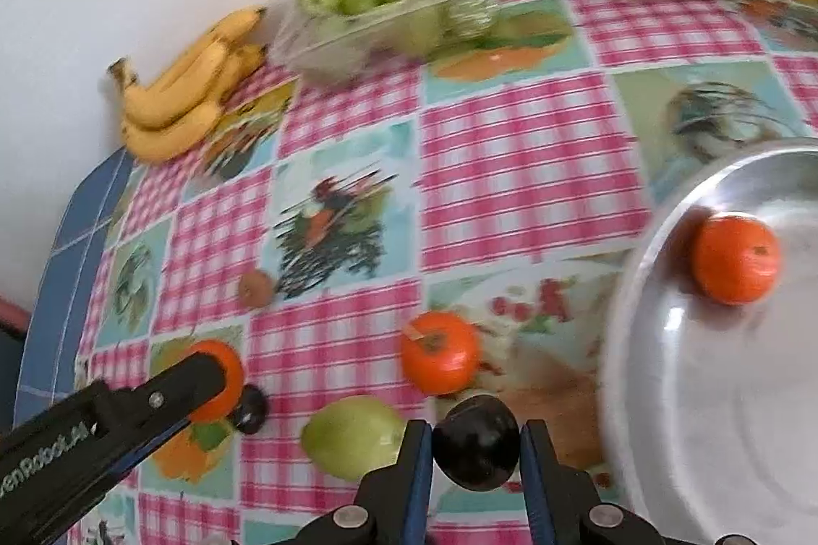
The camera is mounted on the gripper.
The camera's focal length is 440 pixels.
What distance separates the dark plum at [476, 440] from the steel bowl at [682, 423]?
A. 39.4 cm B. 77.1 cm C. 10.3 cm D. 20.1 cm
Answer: C.
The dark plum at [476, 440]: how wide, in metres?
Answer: 0.025 m
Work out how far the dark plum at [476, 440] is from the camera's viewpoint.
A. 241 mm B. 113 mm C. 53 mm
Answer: B.
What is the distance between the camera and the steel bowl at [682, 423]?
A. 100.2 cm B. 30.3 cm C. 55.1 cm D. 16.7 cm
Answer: D.
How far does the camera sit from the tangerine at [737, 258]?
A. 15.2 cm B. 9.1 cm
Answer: A.
